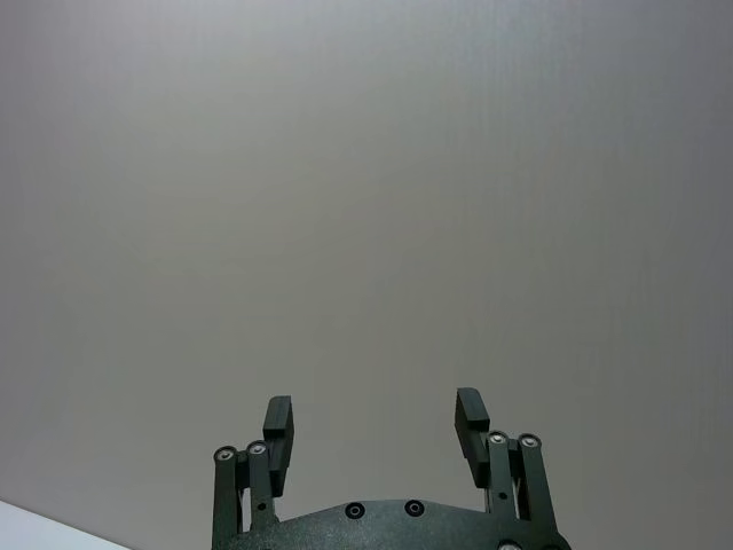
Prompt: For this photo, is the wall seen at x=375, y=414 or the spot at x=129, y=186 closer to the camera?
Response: the wall seen at x=375, y=414

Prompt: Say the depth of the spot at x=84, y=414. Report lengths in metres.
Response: 0.525 metres

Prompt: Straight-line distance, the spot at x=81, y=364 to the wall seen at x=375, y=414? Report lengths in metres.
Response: 0.379 metres

